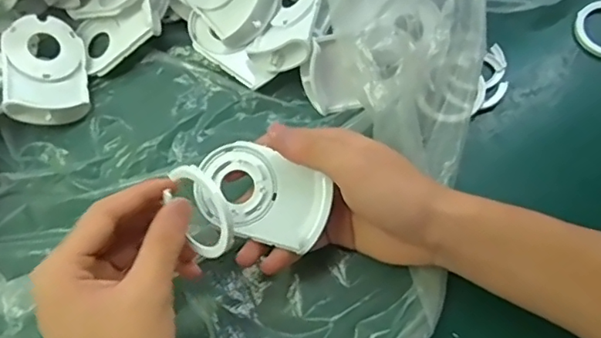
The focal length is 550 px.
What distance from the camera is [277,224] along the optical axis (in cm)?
33.6

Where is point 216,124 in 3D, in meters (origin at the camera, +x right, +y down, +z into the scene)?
(-0.064, -0.034, 0.417)

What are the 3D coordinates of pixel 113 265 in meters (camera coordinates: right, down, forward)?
(-0.106, 0.054, 0.311)

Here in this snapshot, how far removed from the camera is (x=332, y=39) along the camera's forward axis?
1.245ft

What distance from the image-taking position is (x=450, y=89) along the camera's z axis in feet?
1.32

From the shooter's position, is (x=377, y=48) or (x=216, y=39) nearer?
(x=377, y=48)

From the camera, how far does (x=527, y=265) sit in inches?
11.62

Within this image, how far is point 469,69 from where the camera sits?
39.6 centimetres

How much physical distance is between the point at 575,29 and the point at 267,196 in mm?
278

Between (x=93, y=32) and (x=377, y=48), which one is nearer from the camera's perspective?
(x=377, y=48)

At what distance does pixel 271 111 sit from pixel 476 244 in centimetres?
18.6

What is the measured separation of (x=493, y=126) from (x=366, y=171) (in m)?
0.14

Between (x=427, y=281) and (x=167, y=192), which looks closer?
(x=167, y=192)

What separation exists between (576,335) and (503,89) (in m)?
0.18

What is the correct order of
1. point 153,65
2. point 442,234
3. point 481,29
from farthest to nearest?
point 153,65 > point 481,29 > point 442,234

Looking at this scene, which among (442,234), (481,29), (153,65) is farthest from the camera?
(153,65)

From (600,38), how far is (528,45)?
5.6 cm

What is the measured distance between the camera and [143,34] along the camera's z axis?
0.42m

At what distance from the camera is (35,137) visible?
0.42 m

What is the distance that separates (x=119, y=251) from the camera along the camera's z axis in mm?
314

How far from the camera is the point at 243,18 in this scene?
402 millimetres

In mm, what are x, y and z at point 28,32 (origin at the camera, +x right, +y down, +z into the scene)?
(-208, -104, 417)

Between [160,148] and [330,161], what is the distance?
154mm
